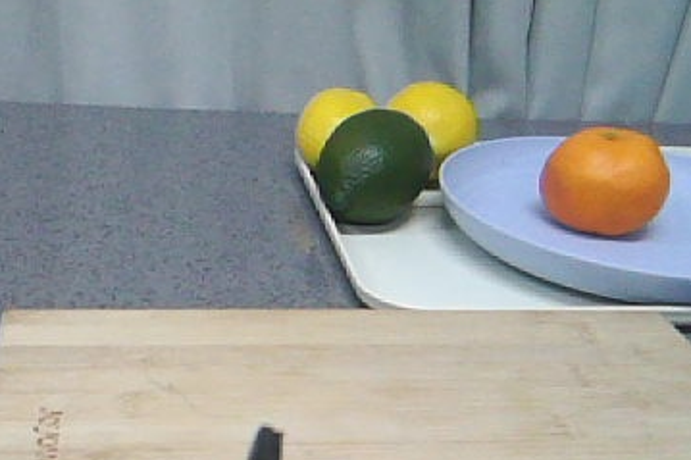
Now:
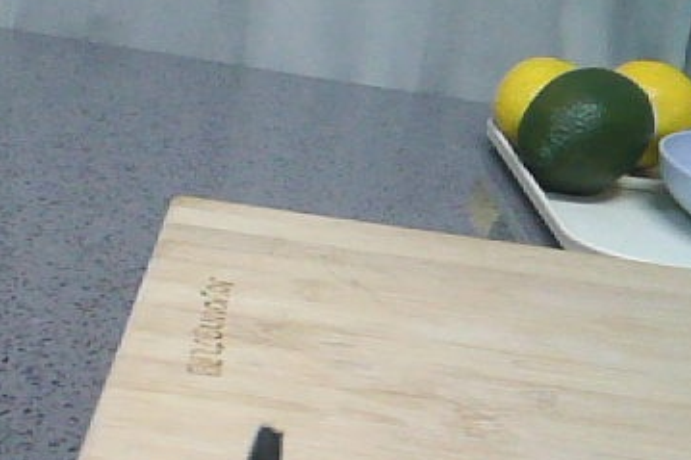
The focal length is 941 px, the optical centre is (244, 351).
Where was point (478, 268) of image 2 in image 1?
[280, 346]
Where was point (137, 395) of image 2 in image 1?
out of view
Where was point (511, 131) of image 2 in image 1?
[313, 167]
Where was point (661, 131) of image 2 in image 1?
[440, 156]
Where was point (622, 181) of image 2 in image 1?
[418, 200]
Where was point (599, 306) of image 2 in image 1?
[381, 372]
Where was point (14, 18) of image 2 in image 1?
out of view
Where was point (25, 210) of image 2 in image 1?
out of view
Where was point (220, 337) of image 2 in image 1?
out of view
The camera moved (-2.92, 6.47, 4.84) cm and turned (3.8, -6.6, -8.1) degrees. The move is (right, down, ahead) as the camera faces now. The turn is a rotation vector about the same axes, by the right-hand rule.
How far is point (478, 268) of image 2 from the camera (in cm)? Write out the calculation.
Same point in image 1: (280, 346)
Lens distortion: small
Without the rotation = (280, 346) rotated by (-3.8, 6.6, 8.1) degrees = (385, 422)
Shift in y = 422 - 268 = 154 px
Pixels from centre = 422 - 351 = 71 px
Depth = (focal length * move down - pixels from centre * move ahead) / shift = (941 * 6.47 - 71 * 4.84) / 154 = (6088.27 - 343.64) / 154 = 5744.63 / 154 = 37.3 cm
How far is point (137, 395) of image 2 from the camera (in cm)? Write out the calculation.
Same point in image 1: out of view, so can't triangulate
Depth by eye ≈ 25.4 cm
